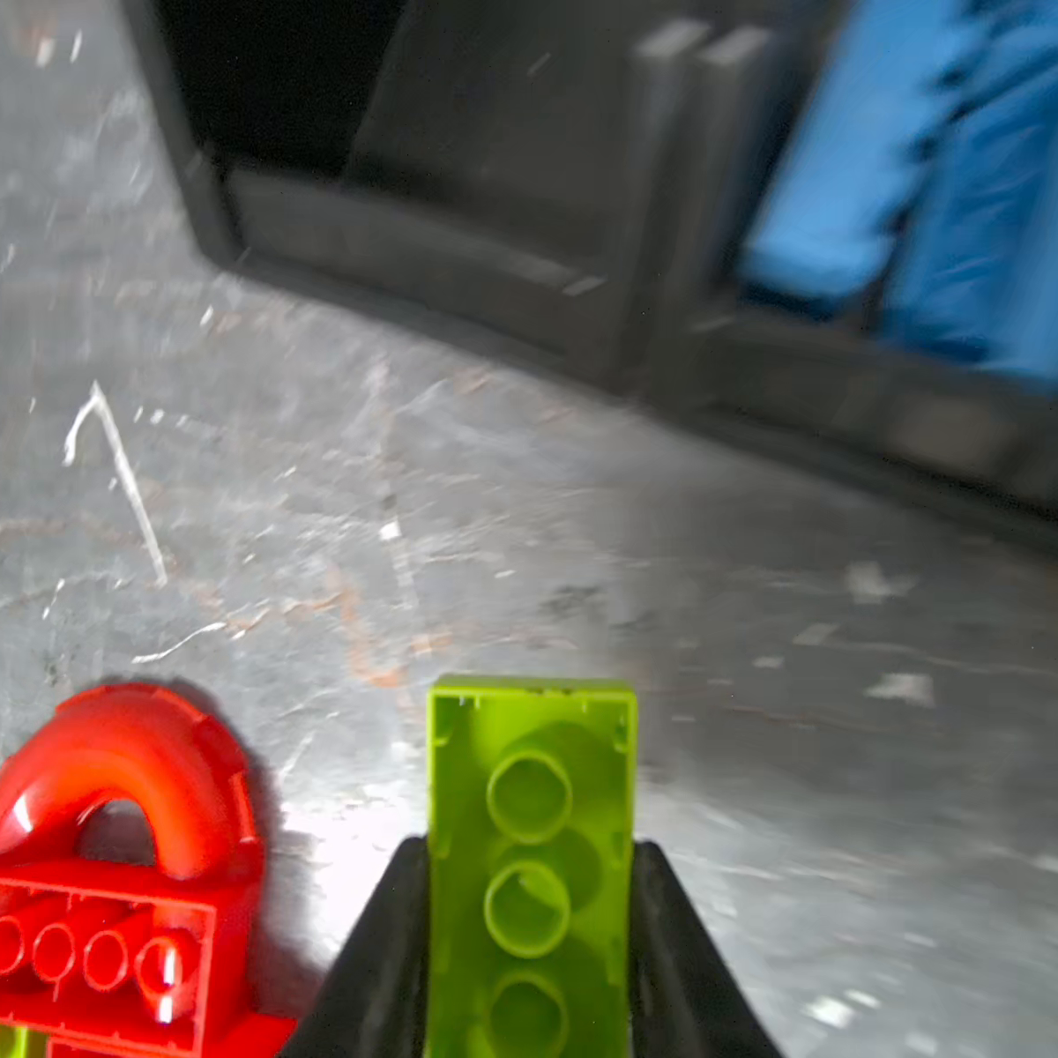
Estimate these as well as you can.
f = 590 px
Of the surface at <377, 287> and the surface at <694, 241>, the surface at <377, 287> is lower.
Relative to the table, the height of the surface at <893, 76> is 1.5 inches.
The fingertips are 2.5 inches off the table.
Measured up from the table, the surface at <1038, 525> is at 1.3 inches.
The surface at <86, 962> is 0.9 inches above the table.
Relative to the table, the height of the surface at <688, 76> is 3.0 inches.
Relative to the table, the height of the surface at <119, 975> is 0.9 inches.
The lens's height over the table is 6.3 inches.
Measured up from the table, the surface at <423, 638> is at 0.0 inches.
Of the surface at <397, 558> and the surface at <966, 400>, the surface at <397, 558> is lower.
